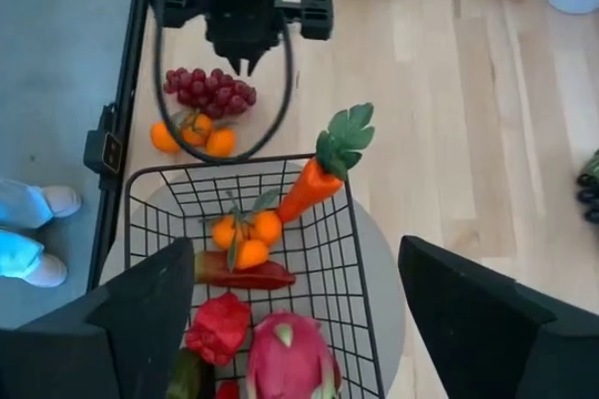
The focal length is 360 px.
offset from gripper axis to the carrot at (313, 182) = 4.6 cm to the right, 5.0 cm down
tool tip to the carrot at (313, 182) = 24.4 cm
